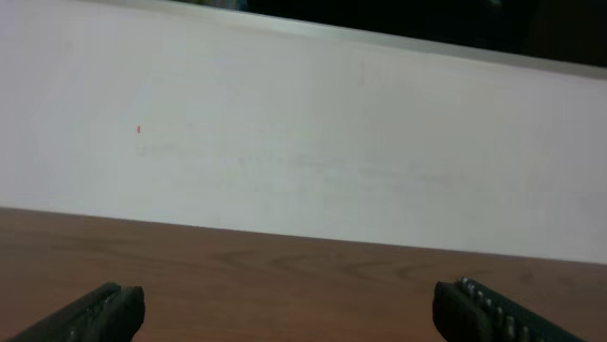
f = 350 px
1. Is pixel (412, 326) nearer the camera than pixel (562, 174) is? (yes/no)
yes
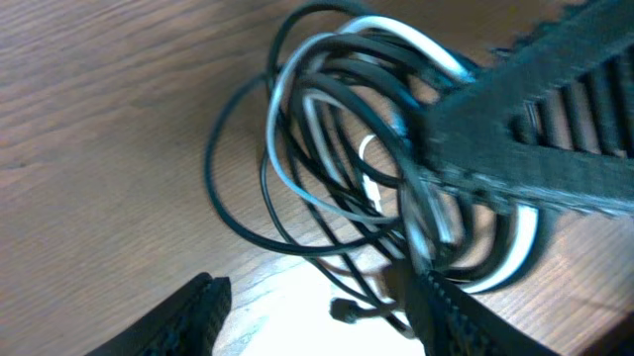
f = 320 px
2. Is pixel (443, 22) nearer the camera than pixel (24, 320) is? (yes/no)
no
